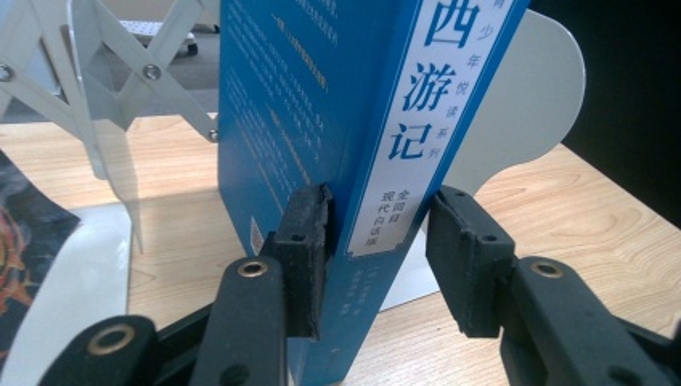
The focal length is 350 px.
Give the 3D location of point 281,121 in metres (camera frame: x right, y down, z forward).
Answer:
(-0.022, -0.027, 0.132)

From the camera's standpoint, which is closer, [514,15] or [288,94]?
[514,15]

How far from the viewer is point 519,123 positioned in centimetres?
19.4

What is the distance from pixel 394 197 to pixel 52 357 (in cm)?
19.8

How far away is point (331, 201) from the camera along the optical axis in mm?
93

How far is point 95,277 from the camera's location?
208 mm

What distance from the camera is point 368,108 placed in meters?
0.075

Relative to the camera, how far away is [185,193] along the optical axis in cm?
27.2

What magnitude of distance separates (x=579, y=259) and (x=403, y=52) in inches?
12.39

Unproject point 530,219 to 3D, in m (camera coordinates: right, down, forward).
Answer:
(0.179, 0.025, 0.328)

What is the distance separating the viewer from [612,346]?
5.0cm

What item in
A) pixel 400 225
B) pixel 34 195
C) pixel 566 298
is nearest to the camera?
pixel 566 298

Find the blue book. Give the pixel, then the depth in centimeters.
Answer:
(322,121), 9.3 centimeters

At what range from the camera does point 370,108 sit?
0.245ft

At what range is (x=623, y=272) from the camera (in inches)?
11.77

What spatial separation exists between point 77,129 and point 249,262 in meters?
0.206

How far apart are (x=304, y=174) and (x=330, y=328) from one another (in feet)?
0.214

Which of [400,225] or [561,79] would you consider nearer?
[400,225]
